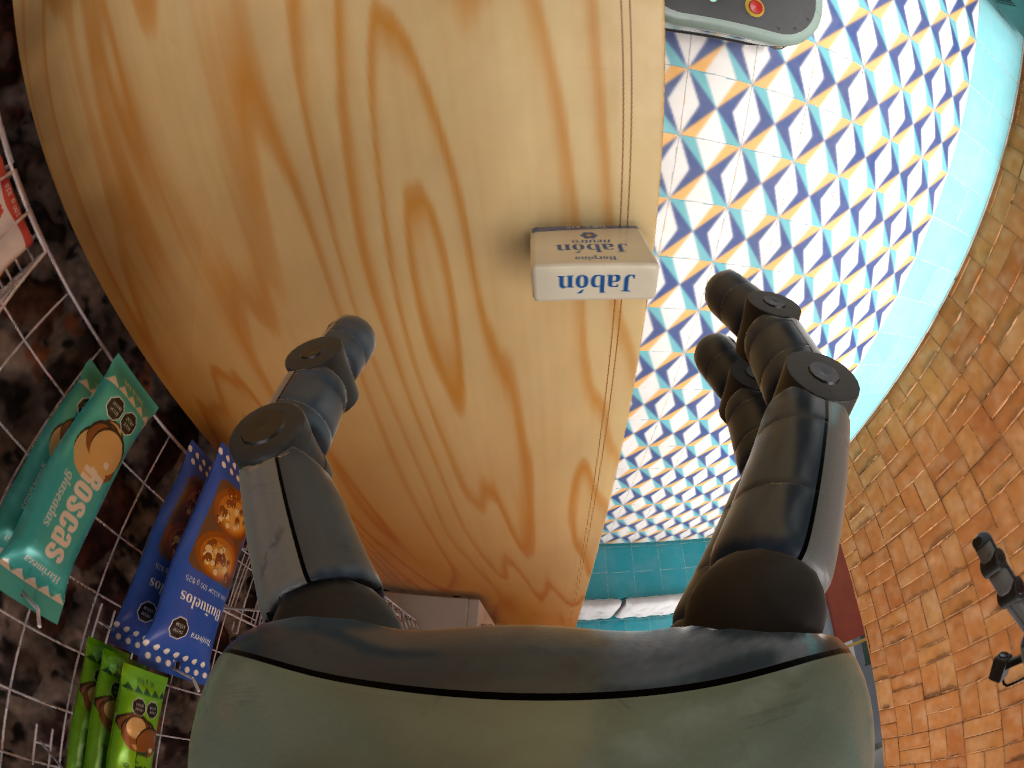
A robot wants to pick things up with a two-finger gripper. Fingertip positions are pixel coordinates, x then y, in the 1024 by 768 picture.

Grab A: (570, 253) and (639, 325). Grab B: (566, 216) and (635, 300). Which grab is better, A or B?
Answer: B

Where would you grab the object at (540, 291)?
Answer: [[578, 301], [589, 216]]

